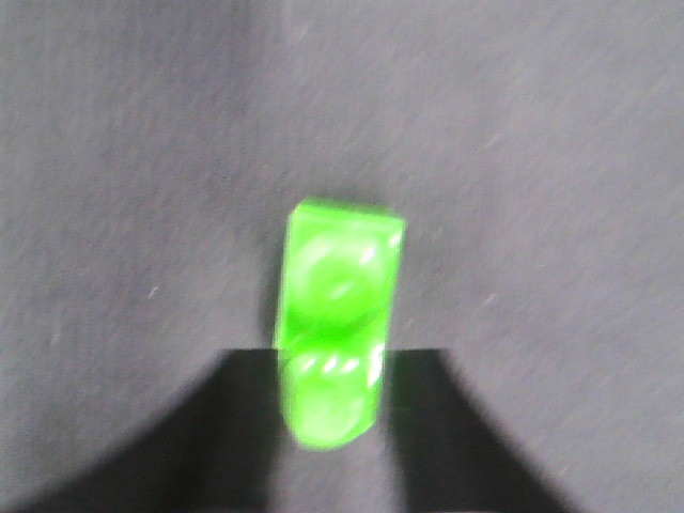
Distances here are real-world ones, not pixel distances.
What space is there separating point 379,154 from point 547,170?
2.07 inches

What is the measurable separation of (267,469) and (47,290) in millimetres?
131

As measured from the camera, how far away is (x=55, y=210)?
17.6 cm

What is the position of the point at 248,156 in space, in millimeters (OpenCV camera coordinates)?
(-27, -25, 172)

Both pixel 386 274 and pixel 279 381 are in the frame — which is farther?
pixel 386 274

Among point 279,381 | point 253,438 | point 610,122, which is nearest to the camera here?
point 253,438

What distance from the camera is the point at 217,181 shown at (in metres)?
0.173

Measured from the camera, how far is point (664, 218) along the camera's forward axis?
166mm

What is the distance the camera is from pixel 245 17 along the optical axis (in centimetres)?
16.5

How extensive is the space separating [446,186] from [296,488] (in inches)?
4.72

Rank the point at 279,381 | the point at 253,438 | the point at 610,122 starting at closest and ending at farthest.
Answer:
the point at 253,438 < the point at 279,381 < the point at 610,122

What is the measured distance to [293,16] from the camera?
16.4 cm

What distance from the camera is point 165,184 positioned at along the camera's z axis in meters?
0.173

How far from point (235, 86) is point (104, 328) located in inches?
3.70

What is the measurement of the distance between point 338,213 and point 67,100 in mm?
96

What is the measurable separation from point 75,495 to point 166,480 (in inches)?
0.42

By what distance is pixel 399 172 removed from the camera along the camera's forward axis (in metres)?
0.168

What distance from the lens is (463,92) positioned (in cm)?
16.4

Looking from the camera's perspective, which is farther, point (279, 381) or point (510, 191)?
point (510, 191)

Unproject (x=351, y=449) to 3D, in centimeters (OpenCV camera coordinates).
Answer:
(0.7, 7.7, 18.8)

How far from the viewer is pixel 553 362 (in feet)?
0.566

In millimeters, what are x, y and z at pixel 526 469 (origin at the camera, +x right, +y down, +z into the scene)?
(28, 34, 76)

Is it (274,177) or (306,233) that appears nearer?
(306,233)
